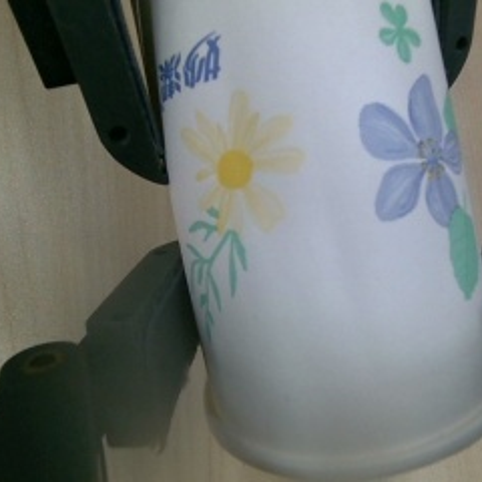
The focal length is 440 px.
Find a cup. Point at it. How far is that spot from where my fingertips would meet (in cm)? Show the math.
Where the fingertips would meet: at (335, 266), depth ≈ 11.2 cm
Cup: at (362, 382), depth ≈ 5.4 cm
Ahead = object depth - fingertip depth = 5.4 - 11.2 = -5.8 cm
Right of the fingertips ≈ -0.1 cm
Down from the fingertips ≈ 1.1 cm
Straight-line distance = √(ahead² + right² + down²) = √((-5.8)² + (-0.1)² + 1.1²) = 5.9 cm
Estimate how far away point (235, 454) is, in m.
0.062
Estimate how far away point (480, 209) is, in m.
0.150
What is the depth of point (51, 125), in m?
0.132
